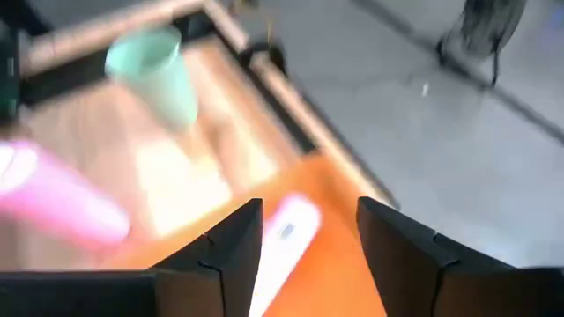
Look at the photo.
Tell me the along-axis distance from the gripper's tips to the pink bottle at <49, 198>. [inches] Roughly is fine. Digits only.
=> 4
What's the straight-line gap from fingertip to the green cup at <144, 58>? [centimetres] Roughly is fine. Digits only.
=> 33
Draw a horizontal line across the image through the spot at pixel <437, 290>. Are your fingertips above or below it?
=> above
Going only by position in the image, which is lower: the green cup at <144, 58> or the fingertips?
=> the fingertips
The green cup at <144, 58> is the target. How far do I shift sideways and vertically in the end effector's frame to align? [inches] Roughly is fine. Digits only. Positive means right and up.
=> -7, 2
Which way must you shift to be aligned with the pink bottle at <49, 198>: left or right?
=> left
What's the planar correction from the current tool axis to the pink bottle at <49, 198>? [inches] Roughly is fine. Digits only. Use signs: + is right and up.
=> -7, -2
